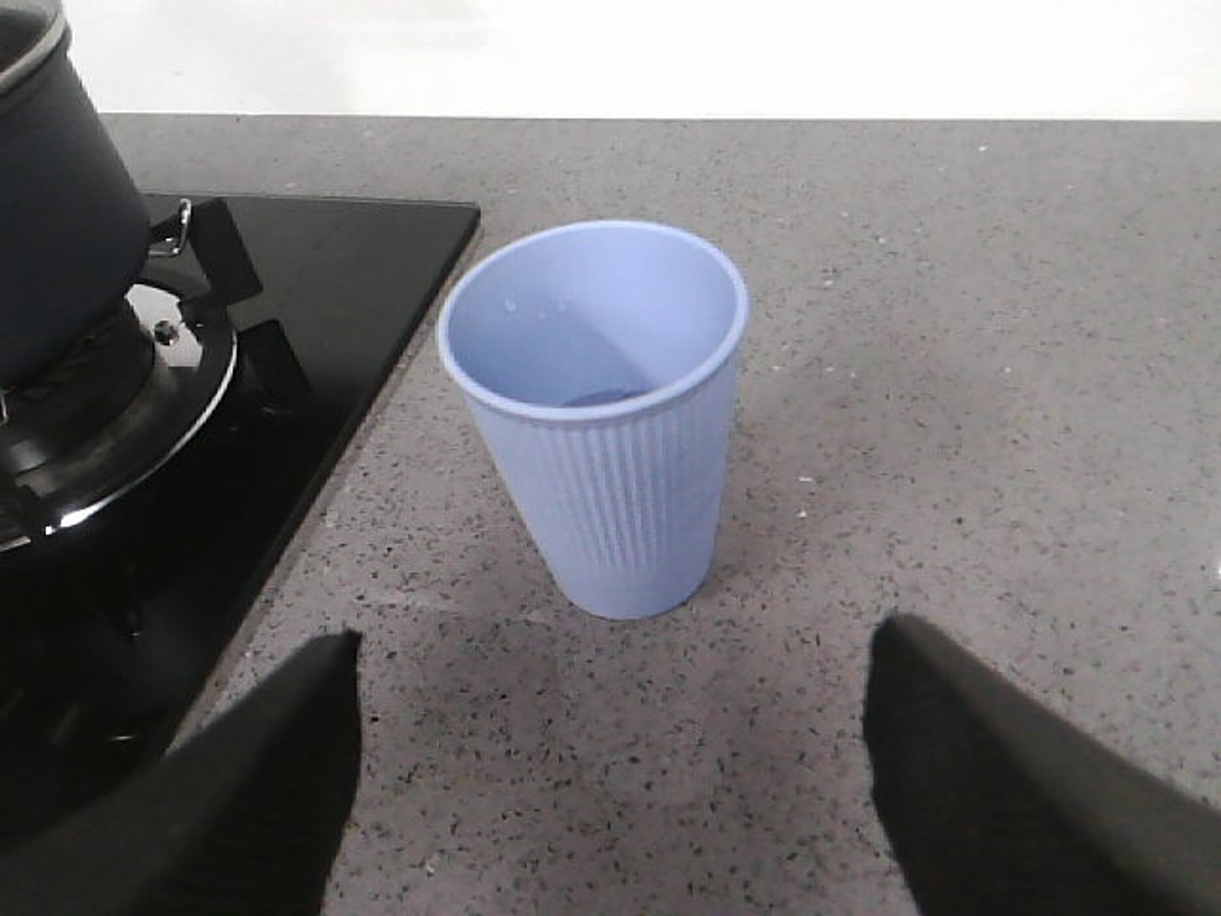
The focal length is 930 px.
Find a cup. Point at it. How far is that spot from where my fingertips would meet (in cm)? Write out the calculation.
Where the fingertips would meet: pixel (623, 692), depth ≈ 11.7 cm
Cup: pixel (592, 338), depth ≈ 28.5 cm
Forward = object depth − fingertip depth = 28.5 − 11.7 = 16.8 cm
Right of the fingertips ≈ -0.8 cm
Down from the fingertips ≈ -6.2 cm
Straight-line distance = √(forward² + right² + down²) = √(16.8² + (-0.8)² + (-6.2)²) = 17.9 cm
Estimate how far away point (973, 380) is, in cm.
36.2
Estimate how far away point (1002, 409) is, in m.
0.350
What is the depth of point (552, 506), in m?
0.252
